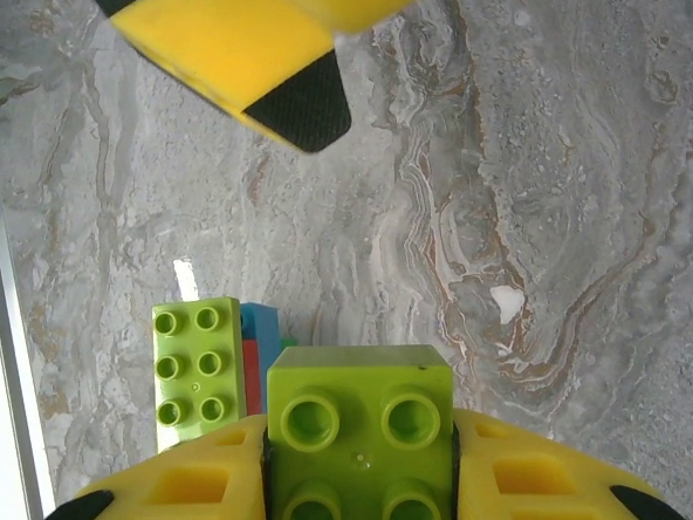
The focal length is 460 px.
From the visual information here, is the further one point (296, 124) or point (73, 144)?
point (73, 144)

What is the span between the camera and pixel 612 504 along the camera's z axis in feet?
0.185

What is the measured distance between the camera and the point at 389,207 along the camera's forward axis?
0.910 ft

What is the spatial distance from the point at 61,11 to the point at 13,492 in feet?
1.061

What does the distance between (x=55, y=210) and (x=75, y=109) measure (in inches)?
2.81

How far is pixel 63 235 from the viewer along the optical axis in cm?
30.0

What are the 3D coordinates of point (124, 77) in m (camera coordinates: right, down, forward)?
(-0.152, -0.125, 0.314)

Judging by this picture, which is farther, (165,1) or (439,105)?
(439,105)

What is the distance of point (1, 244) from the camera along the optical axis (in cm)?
30.6

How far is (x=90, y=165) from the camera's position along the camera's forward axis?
30.6cm

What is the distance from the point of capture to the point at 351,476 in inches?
2.93

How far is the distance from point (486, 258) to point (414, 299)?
4.8cm

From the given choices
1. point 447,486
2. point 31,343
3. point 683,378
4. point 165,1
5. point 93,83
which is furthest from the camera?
point 93,83

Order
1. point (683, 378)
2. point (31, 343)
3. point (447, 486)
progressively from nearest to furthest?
point (447, 486) < point (683, 378) < point (31, 343)

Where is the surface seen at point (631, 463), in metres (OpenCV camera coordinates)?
(0.153, 0.109, 0.239)

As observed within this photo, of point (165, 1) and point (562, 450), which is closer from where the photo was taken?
point (562, 450)

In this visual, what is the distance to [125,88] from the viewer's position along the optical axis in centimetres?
31.2

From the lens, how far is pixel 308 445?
0.237 ft

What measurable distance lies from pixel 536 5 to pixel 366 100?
0.405ft

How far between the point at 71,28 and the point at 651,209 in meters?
0.400

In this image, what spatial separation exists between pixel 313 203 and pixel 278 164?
0.035m

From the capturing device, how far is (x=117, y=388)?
280 millimetres

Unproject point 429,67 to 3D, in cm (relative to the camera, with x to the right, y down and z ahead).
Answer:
(5.2, -12.2, 28.9)
